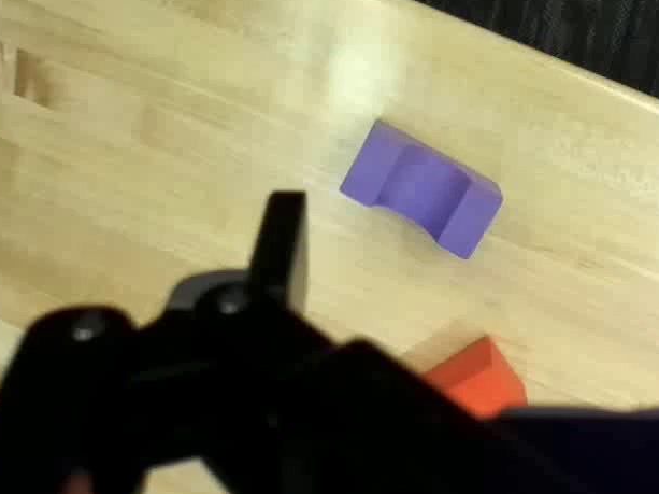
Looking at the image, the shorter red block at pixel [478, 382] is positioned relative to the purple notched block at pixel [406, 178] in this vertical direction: down.
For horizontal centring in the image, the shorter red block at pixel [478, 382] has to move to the left.
